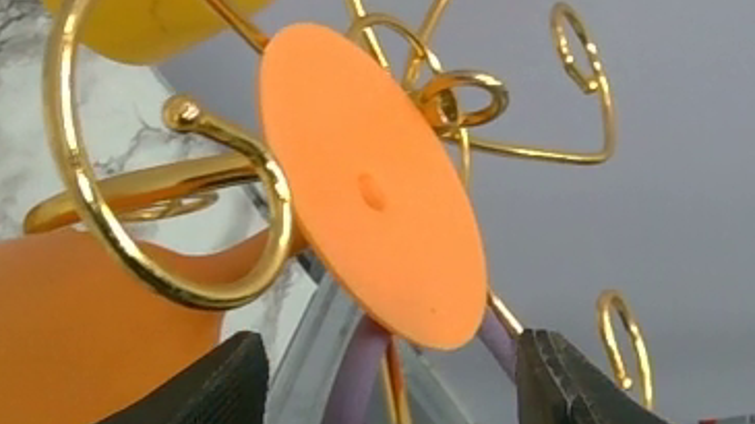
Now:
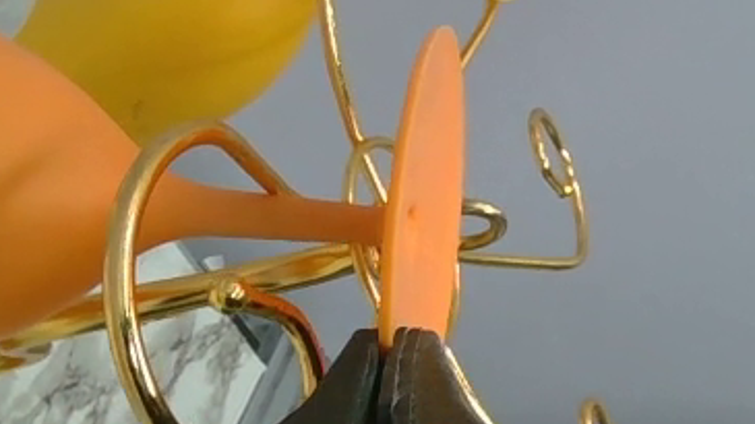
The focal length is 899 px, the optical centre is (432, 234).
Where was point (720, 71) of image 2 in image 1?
out of view
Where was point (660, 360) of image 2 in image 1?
[709, 273]
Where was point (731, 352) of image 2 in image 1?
out of view
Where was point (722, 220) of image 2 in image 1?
out of view
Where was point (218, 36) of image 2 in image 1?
out of view
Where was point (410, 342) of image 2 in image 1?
on the gripper
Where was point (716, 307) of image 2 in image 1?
out of view
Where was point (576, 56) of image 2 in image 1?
out of view
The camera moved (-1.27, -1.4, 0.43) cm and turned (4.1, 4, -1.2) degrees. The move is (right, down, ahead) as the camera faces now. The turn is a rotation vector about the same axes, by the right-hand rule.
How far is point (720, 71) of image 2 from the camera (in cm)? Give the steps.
In image 1: out of view, so can't triangulate
Depth ~ 52.0 cm
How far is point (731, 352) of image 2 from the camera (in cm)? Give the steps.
In image 1: out of view, so can't triangulate
Depth ~ 65.2 cm
